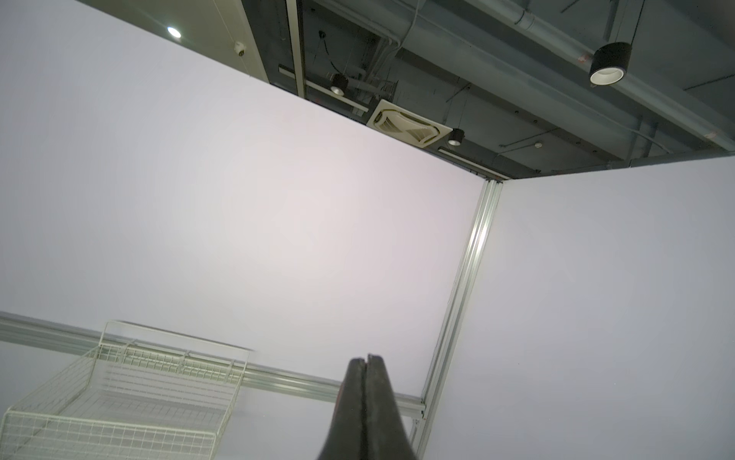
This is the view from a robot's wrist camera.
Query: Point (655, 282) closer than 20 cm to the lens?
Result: nope
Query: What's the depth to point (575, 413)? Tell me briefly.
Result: The distance from the camera to point (575, 413) is 36.8 cm.
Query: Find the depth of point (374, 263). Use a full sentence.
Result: In this image, the depth of point (374, 263) is roughly 60.5 cm.
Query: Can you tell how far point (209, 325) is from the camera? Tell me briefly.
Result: The image puts point (209, 325) at a depth of 54.3 cm.
